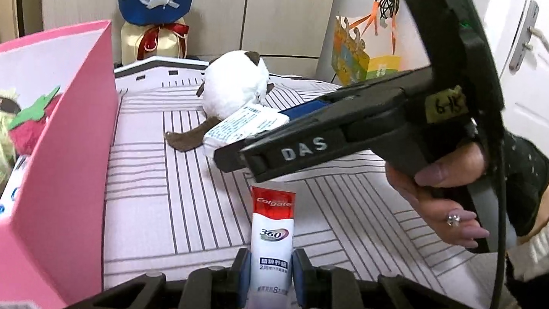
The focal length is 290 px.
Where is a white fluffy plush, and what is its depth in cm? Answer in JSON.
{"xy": [234, 83], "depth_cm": 28.4}
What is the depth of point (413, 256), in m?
0.226
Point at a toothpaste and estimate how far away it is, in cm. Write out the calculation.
Location: (273, 200)
Edge pixels: (251, 257), (291, 259)
Span in the image = sqrt((291 - 251)**2 + (259 - 257)**2) = 40 px
Physical span ~ 1.9 cm
Depth = focal length * physical span / span in the image = 290 * 1.9 / 40 = 13.8 cm
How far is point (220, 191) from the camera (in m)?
0.245
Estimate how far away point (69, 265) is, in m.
0.111
